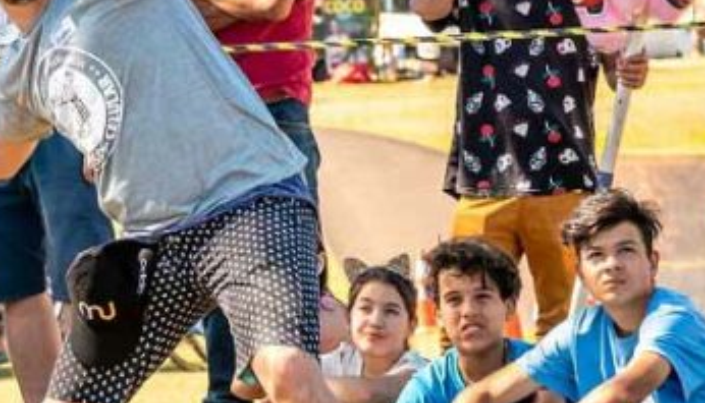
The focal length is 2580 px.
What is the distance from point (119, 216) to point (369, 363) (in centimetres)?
161

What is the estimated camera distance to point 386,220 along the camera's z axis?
20680 mm

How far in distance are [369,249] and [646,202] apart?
1190cm

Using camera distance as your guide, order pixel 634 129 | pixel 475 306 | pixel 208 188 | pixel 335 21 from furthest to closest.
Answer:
pixel 335 21, pixel 634 129, pixel 475 306, pixel 208 188

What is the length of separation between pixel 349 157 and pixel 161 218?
19560 mm

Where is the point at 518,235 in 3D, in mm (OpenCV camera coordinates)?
(534, 108, 8307)

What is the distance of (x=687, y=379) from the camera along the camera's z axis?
21.0ft

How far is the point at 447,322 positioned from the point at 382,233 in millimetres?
13110

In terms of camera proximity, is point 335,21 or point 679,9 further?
point 335,21

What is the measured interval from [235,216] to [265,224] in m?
0.07

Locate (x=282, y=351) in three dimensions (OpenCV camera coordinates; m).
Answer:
(-0.15, 0.32, 5.51)

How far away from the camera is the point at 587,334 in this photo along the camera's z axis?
6.63m

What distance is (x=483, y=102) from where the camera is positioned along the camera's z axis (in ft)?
27.1

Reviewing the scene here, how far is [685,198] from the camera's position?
23.9 meters

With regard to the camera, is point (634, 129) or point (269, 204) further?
point (634, 129)

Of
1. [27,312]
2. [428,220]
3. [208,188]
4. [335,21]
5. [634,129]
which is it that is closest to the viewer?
[208,188]

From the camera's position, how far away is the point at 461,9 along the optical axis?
8313 millimetres

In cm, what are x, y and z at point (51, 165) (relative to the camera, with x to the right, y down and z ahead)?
(-92, -11, 786)

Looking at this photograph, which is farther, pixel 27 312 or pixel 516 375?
pixel 27 312

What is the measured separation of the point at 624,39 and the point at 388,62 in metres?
45.1

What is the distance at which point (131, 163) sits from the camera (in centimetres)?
567

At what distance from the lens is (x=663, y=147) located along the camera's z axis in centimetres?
3233

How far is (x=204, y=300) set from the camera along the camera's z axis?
581 cm
